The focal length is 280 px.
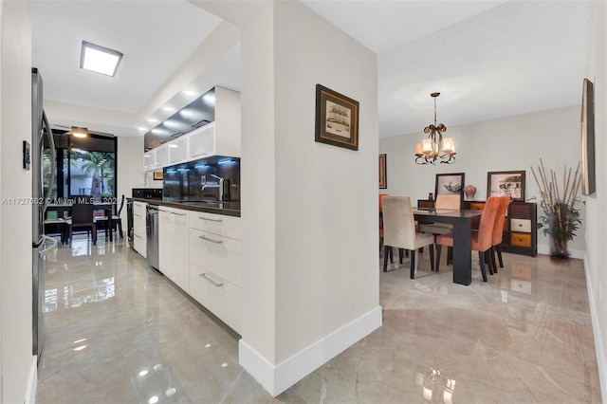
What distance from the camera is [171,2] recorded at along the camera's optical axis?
2.11 metres

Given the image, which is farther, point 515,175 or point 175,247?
point 515,175

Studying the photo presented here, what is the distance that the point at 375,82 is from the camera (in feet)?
6.90

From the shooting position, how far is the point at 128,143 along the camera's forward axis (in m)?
6.47

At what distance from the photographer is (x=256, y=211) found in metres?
1.54

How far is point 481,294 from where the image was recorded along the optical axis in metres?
2.73

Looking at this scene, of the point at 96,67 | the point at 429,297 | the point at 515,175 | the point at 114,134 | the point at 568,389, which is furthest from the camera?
the point at 114,134

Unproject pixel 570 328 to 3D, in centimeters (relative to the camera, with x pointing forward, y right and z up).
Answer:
(204, 198, -94)

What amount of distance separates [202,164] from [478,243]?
358 cm

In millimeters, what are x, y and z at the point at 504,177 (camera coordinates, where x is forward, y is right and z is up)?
(4852, 3537, 426)

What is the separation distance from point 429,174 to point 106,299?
5806mm

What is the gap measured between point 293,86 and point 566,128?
4.97 meters

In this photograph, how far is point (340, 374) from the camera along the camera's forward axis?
1571mm

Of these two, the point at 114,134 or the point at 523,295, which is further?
the point at 114,134

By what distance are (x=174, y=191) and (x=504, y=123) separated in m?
5.82

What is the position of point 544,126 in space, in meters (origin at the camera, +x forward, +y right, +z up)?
(4.43, 3.89, 1.21)

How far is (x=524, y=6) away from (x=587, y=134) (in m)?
1.02

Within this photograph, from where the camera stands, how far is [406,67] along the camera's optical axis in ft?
10.0

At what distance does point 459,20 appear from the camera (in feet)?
5.72

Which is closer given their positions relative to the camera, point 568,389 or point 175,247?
point 568,389

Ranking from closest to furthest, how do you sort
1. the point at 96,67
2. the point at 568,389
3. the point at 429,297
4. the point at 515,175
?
1. the point at 568,389
2. the point at 429,297
3. the point at 96,67
4. the point at 515,175

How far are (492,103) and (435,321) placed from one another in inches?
142

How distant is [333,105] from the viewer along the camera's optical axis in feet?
5.73
